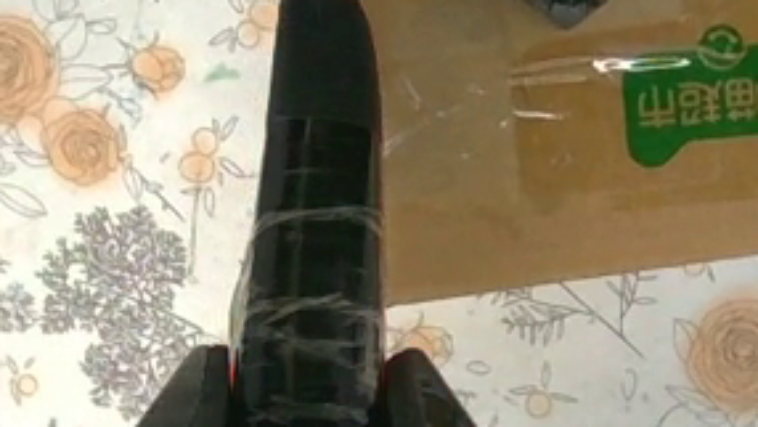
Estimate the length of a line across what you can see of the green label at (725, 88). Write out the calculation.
Physical span ~ 2.2 cm
Opposite edges: (720, 27), (729, 135)
Span in pixels = sqrt((729 - 720)**2 + (135 - 27)**2) = 108 px
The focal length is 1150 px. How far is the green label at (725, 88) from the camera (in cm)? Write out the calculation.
Depth = focal length * physical span / span in pixels = 1150 * 2.2 / 108 = 23.4 cm
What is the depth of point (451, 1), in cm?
23.9
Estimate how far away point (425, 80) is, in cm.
23.9
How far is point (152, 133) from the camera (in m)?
0.42
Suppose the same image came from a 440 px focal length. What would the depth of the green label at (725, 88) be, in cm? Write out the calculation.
Depth = focal length * physical span / span in pixels = 440 * 2.2 / 108 = 9.0 cm
